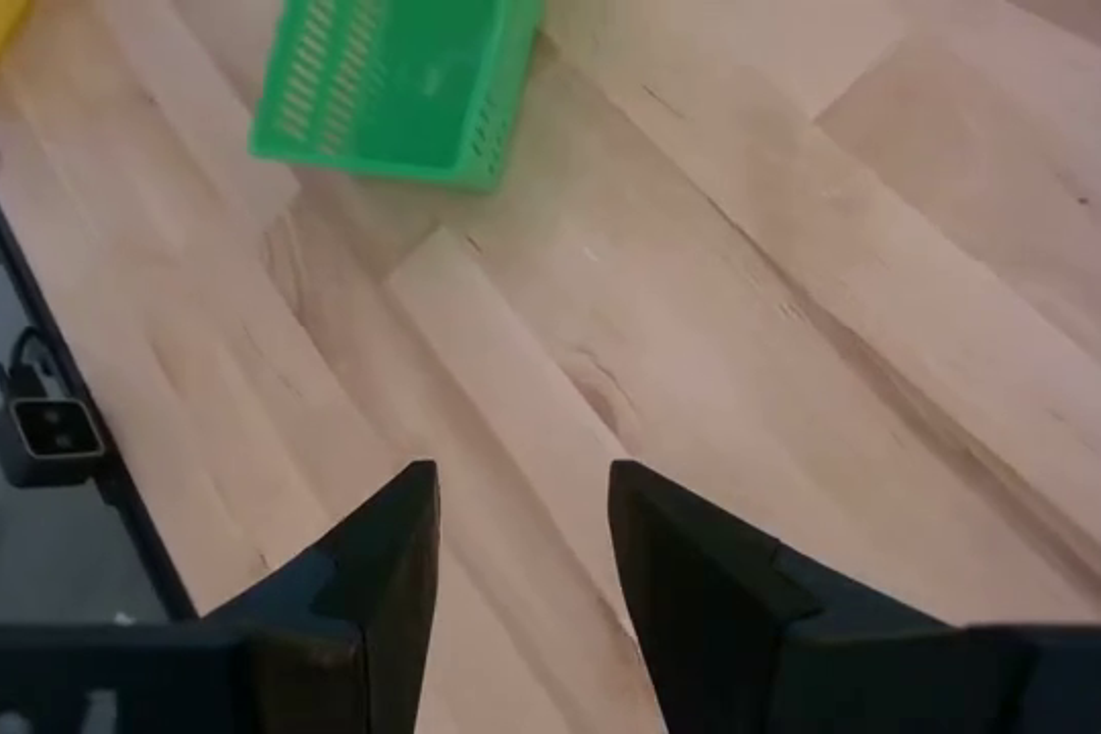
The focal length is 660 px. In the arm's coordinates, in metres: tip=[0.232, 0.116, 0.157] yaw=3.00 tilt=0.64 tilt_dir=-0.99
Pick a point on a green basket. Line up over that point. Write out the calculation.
Green basket: at (396, 72)
Spot straight below the gripper: (683, 460)
Error right in the picture ~ -0.136 m
Error up in the picture ~ 0.197 m
Picture right, in the arm's axes = (cos(yaw), sin(yaw)) = (cos(3.00), sin(3.00)) = (-0.990, 0.141)
Picture up, in the arm's axes = (-sin(yaw), cos(yaw)) = (-0.141, -0.990)
Move = error right * picture right + error up * picture up = -0.136 * (-0.990, 0.141) + 0.197 * (-0.141, -0.990) = (0.107, -0.214) m
Target = tip + move = (0.232, 0.116) + (0.107, -0.214) = (0.339, -0.098) m
Length of the move = sqrt(0.107**2 + (-0.214)**2) = 0.239 m
Lined up before the move (within 0.02 m)? 0.239 >= 0.02, so no
